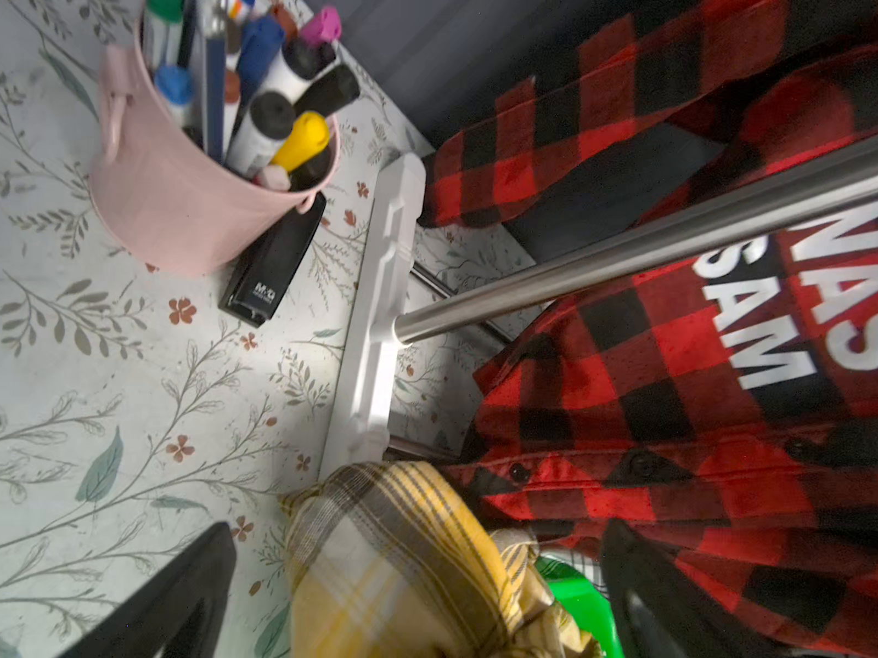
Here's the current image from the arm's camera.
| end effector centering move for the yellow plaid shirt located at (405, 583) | 0.2 inches to the left; 3.8 inches down |
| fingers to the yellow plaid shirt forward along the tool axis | 1.8 inches |
